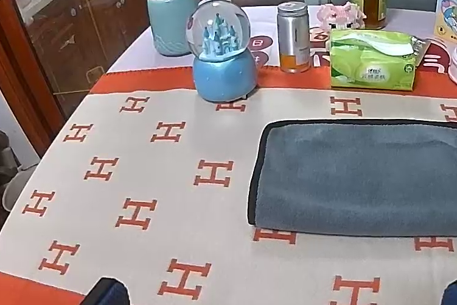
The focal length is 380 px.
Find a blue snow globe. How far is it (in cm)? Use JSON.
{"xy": [222, 55], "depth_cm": 53.3}
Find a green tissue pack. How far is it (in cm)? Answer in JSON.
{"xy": [372, 65], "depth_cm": 54.0}
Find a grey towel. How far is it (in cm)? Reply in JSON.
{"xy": [374, 178], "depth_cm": 43.7}
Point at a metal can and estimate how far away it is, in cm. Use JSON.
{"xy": [293, 38], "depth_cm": 58.5}
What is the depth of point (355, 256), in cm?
38.1
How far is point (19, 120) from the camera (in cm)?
120.7
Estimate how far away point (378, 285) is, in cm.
35.6
